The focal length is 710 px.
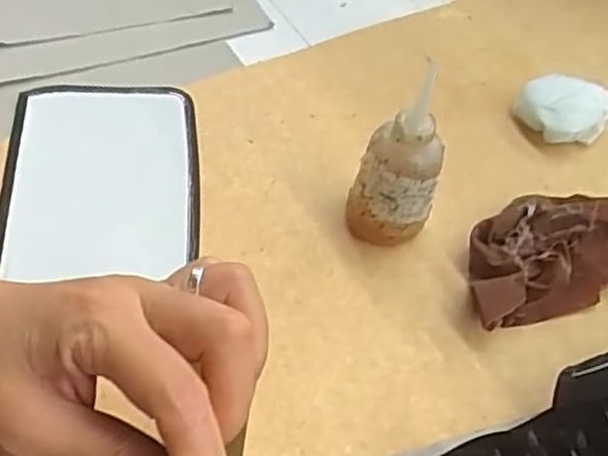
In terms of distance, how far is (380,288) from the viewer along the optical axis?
552 millimetres

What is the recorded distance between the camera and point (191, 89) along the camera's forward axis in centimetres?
64.0

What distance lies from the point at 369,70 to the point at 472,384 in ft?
1.06

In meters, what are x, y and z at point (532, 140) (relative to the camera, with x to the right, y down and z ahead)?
(0.213, -0.081, 0.660)

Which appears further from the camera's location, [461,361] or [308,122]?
[308,122]

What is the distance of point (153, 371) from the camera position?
0.20 metres

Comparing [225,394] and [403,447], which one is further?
[403,447]

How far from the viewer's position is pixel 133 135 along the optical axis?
0.61m

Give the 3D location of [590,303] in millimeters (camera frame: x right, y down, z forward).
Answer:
(225, 59, 556)

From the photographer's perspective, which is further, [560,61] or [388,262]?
[560,61]

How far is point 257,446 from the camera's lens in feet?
1.54

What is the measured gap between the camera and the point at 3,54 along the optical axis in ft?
2.08

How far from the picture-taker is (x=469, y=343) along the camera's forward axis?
53.5 centimetres

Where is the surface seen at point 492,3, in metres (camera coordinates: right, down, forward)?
(0.201, -0.239, 0.756)

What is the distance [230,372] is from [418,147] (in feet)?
1.08

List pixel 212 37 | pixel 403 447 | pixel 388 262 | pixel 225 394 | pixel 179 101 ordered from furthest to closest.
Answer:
pixel 212 37 > pixel 179 101 > pixel 388 262 > pixel 403 447 > pixel 225 394

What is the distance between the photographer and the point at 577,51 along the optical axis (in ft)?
2.42

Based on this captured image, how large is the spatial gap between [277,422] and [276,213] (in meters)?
0.18

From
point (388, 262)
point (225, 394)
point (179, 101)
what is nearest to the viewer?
point (225, 394)

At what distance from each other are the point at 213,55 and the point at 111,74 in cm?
9.9

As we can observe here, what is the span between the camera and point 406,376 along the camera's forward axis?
511mm

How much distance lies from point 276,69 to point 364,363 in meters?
0.31

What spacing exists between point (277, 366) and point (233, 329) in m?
0.30
